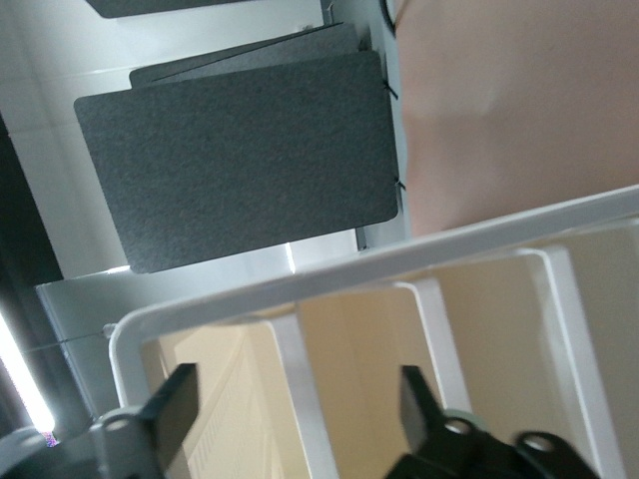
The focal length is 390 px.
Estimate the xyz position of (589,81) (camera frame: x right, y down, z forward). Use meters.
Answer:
(0.175, -0.107, 0.251)

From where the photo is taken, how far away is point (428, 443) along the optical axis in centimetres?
10.0

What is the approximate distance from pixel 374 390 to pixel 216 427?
9.3 centimetres

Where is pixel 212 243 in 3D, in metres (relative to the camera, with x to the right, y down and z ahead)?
(-0.750, 0.001, 2.627)

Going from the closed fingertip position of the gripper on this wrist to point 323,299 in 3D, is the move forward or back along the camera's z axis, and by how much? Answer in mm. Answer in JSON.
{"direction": "forward", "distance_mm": 43}

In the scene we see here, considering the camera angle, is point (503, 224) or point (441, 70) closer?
point (503, 224)

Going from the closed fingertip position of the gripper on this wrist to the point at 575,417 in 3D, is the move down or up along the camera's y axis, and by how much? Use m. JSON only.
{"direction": "down", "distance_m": 0.028}

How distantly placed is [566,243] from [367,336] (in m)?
0.111

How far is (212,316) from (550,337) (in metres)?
0.172

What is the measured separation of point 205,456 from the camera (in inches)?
7.81

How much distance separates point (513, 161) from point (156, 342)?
325mm

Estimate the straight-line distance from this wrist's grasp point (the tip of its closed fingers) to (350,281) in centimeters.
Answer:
5.1

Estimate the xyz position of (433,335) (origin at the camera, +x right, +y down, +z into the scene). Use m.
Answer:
(0.051, 0.042, 0.176)

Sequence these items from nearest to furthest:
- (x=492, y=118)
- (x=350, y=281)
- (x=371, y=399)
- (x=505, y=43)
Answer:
(x=350, y=281), (x=371, y=399), (x=505, y=43), (x=492, y=118)

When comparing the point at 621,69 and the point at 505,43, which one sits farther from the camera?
the point at 505,43

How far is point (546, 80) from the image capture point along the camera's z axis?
28.8 centimetres

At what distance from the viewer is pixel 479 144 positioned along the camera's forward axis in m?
0.394

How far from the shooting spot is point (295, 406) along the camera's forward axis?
16.9cm

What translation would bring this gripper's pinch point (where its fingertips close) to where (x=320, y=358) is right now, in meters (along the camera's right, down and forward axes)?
(0.009, 0.000, 0.044)

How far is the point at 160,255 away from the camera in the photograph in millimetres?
2581

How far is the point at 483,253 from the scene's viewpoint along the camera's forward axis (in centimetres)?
17.8

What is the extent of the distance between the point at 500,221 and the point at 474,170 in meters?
0.258

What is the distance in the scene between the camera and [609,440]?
0.184 meters

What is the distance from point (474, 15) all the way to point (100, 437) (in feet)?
1.371

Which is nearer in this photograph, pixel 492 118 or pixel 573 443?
pixel 573 443

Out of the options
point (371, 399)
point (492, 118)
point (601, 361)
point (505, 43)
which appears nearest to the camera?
point (601, 361)

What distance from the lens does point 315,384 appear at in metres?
0.174
